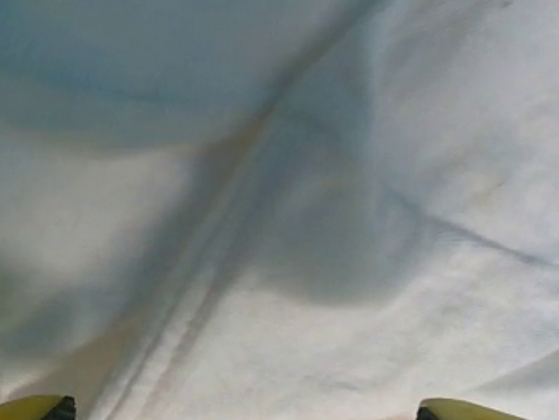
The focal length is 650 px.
The depth gap between point (255, 2) and the farther point (488, 164) is 2.4 cm.
The depth gap between point (71, 405) and the farther point (447, 199) is 2.6 cm.
The camera is separated from point (265, 392) by 12.3 cm.
Seen from the camera, point (384, 278) lies at a depth of 11.6 cm.
Measured from the camera, point (277, 237) is 10.6 cm away.
